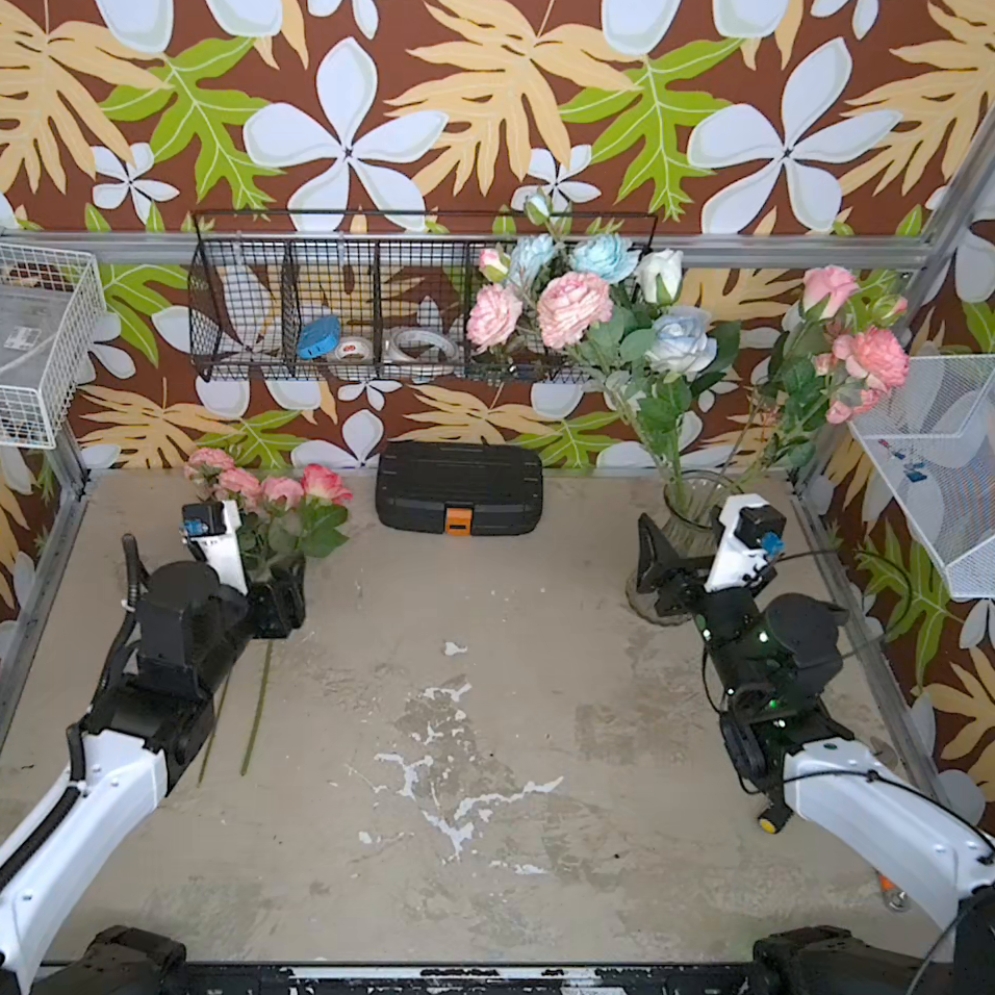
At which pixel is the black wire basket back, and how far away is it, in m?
(290, 297), 0.986 m
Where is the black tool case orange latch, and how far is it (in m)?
(428, 488), 1.146 m
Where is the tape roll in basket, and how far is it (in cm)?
(424, 342), 100.2 cm
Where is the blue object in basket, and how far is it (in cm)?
(317, 338), 97.1 cm
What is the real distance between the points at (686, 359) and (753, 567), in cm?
24.1
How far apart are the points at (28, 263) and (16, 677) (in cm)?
55.0
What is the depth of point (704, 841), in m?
0.87
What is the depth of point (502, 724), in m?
0.96
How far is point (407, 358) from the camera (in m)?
0.94
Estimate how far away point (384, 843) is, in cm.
87.0
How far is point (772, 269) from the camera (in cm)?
99.0
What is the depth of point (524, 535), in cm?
115.0
